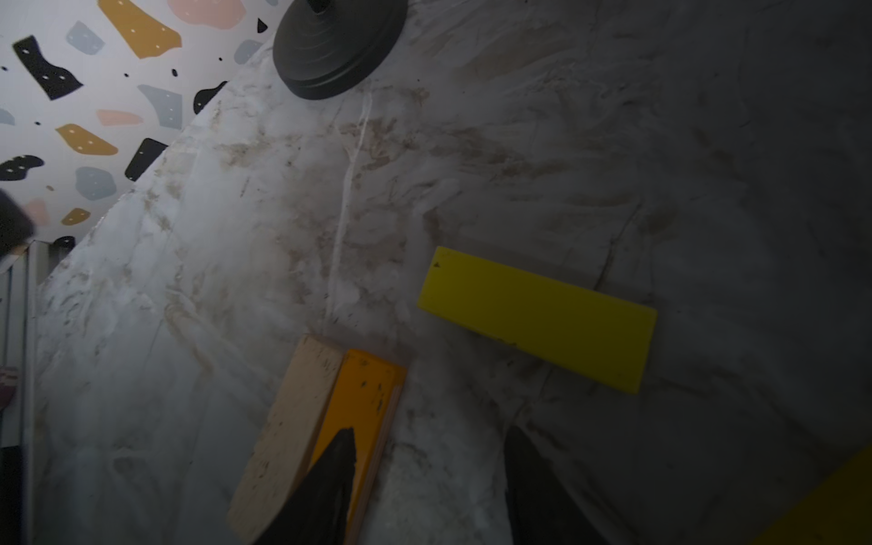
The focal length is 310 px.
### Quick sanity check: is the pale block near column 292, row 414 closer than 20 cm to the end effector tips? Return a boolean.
true

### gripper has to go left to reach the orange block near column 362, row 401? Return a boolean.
true

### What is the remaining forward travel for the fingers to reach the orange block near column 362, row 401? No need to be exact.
4 cm

